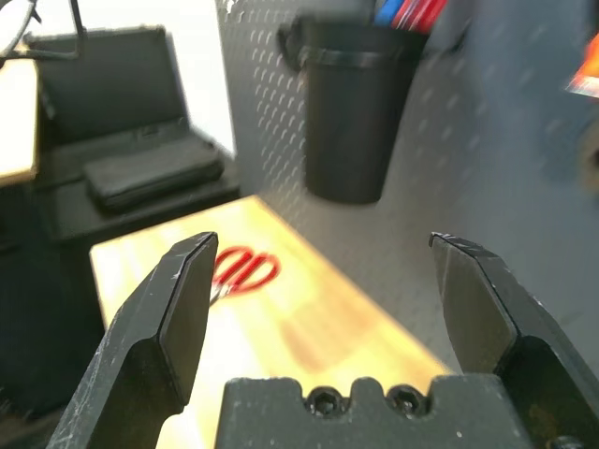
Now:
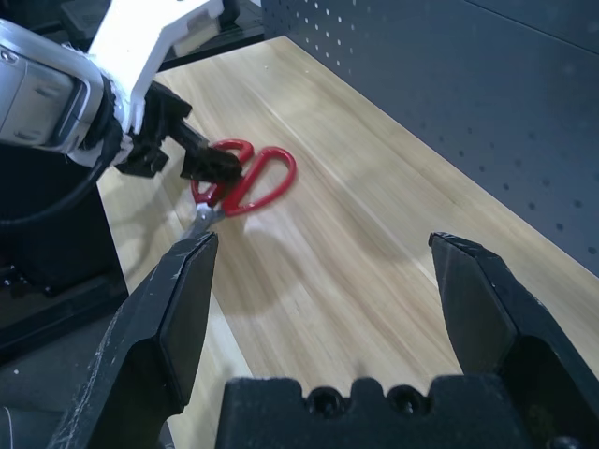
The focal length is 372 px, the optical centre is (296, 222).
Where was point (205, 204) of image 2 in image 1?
hidden
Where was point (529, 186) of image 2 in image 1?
[405, 314]
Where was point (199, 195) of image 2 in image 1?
hidden
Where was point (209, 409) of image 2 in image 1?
out of view
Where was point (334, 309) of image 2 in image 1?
hidden
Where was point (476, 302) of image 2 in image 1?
on the gripper
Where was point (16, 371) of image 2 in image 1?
out of view
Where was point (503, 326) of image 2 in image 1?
on the gripper
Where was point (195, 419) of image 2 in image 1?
out of view
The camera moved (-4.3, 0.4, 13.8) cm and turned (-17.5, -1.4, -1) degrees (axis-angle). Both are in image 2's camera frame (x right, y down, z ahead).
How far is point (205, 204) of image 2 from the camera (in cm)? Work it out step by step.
In image 1: hidden, so can't triangulate
Depth ~ 30.7 cm
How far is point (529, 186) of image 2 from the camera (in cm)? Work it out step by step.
In image 1: (405, 314)
Lens distortion: small
Without the rotation = (405, 314) rotated by (17.5, 1.4, 1) degrees = (411, 201)
Shift in x = 411 - 529 = -118 px
Pixels from centre = 411 - 296 = 115 px
Depth = (focal length * move right - pixels from centre * move ahead) / shift = (372 * (-4.3) - 115 * 13.8) / (-118) = (-1599.6 - 1587) / (-118) = -3186.6 / (-118) = 27.0 cm
